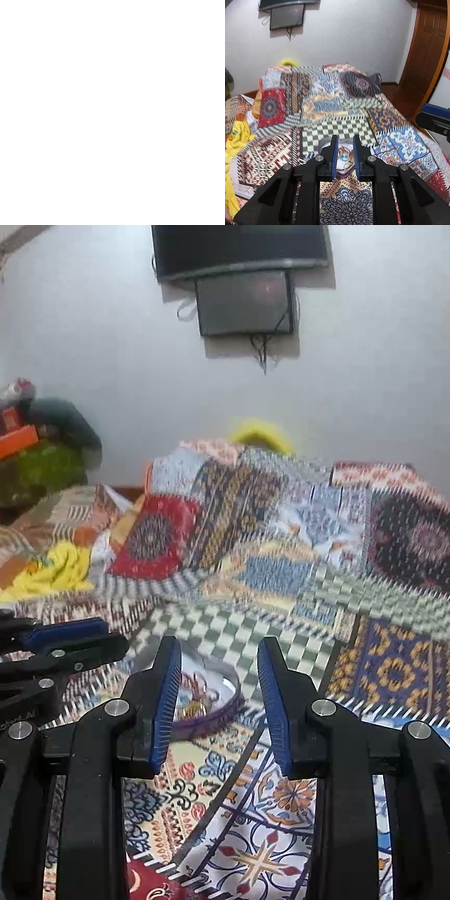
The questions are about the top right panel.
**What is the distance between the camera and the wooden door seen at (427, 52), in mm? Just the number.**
1046

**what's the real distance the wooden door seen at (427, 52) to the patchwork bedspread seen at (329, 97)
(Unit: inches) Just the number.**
72.8

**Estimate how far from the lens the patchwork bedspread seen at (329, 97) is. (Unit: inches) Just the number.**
19.4

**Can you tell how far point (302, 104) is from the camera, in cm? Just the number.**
48.6

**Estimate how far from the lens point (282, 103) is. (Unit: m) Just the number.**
0.480

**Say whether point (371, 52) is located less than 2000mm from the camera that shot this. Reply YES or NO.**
YES

